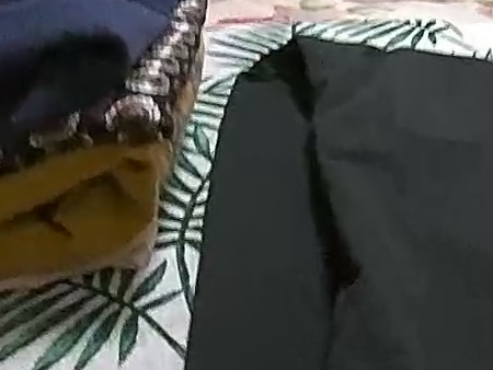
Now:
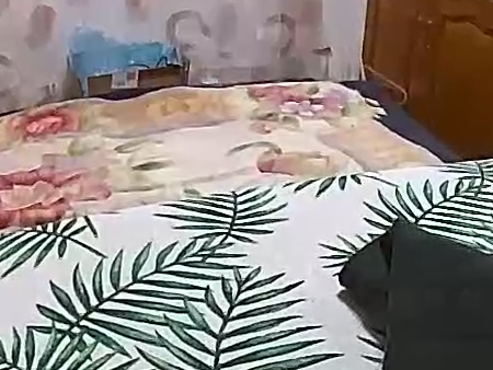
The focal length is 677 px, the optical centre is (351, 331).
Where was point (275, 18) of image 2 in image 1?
out of view
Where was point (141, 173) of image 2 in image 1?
hidden
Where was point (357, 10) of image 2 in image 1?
out of view
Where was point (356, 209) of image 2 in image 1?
out of view
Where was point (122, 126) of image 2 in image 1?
out of view
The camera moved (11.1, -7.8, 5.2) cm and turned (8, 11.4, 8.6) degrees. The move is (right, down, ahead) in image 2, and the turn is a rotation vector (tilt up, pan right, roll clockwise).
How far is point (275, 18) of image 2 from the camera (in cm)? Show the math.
In image 1: out of view, so can't triangulate
Depth: about 201.5 cm
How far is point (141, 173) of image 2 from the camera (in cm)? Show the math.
In image 1: hidden, so can't triangulate
Depth: about 107.5 cm
